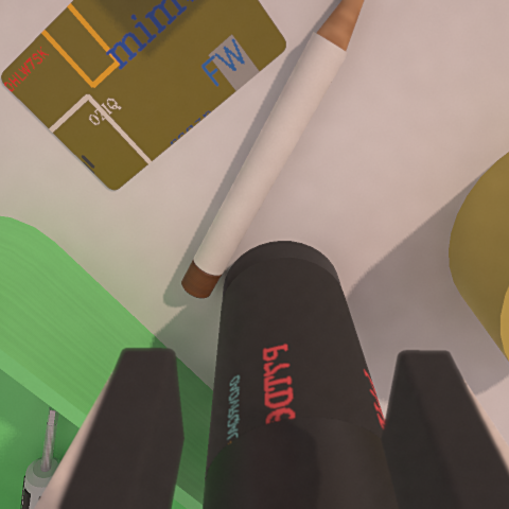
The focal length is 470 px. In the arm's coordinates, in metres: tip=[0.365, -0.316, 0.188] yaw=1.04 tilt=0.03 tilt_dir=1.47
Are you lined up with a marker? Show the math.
Marker: at (273, 146)
Spot straight below the gripper: (266, 186)
Error right in the image ≈ 0.003 m
Error up in the image ≈ 0.015 m
Image right, in the arm's axes = (cos(yaw), sin(yaw)) = (cos(1.04), sin(1.04)) = (0.506, 0.862)
Image up, in the arm's axes = (-sin(yaw), cos(yaw)) = (-0.862, 0.506)
Move = error right × image right + error up × image up = 0.003 × (0.506, 0.862) + 0.015 × (-0.862, 0.506) = (-0.011, 0.010) m
New position = tip + move = (0.365, -0.316) + (-0.011, 0.010) = (0.354, -0.306) m
Length of the move = √((-0.011)² + 0.010²) = 0.015 m
Lined up (within 0.02 m)? 0.015 < 0.02, so yes
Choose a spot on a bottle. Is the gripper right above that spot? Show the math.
Bottle: at (292, 391)
Spot straight below the gripper: (266, 186)
Error right in the image ≈ 0.005 m
Error up in the image ≈ -0.028 m
Image right, in the arm's axes = (cos(yaw), sin(yaw)) = (cos(1.04), sin(1.04)) = (0.506, 0.862)
Image up, in the arm's axes = (-sin(yaw), cos(yaw)) = (-0.862, 0.506)
Move = error right × image right + error up × image up = 0.005 × (0.506, 0.862) + (-0.028) × (-0.862, 0.506) = (0.027, -0.010) m
New position = tip + move = (0.365, -0.316) + (0.027, -0.010) = (0.392, -0.326) m
Length of the move = √(0.027² + (-0.010)²) = 0.029 m
Lined up (within 0.02 m)? 0.029 ≥ 0.02, so no
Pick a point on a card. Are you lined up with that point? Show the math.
Card: at (139, 74)
Spot straight below the gripper: (266, 186)
Error right in the image ≈ -0.044 m
Error up in the image ≈ 0.037 m
Image right, in the arm's axes = (cos(yaw), sin(yaw)) = (cos(1.04), sin(1.04)) = (0.506, 0.862)
Image up, in the arm's axes = (-sin(yaw), cos(yaw)) = (-0.862, 0.506)
Move = error right × image right + error up × image up = -0.044 × (0.506, 0.862) + 0.037 × (-0.862, 0.506) = (-0.054, -0.019) m
New position = tip + move = (0.365, -0.316) + (-0.054, -0.019) = (0.311, -0.335) m
Length of the move = √((-0.054)² + (-0.019)²) = 0.057 m
Lined up (within 0.02 m)? 0.057 ≥ 0.02, so no
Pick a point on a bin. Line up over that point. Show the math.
Bin: at (39, 346)
Spot straight below the gripper: (266, 186)
Error right in the image ≈ -0.076 m
Error up in the image ≈ -0.042 m
Image right, in the arm's axes = (cos(yaw), sin(yaw)) = (cos(1.04), sin(1.04)) = (0.506, 0.862)
Image up, in the arm's axes = (-sin(yaw), cos(yaw)) = (-0.862, 0.506)
Move = error right × image right + error up × image up = -0.076 × (0.506, 0.862) + (-0.042) × (-0.862, 0.506) = (-0.002, -0.087) m
New position = tip + move = (0.365, -0.316) + (-0.002, -0.087) = (0.363, -0.403) m
Length of the move = √((-0.002)² + (-0.087)²) = 0.087 m
Lined up to begin with (within 0.02 m)? 0.087 ≥ 0.02, so no
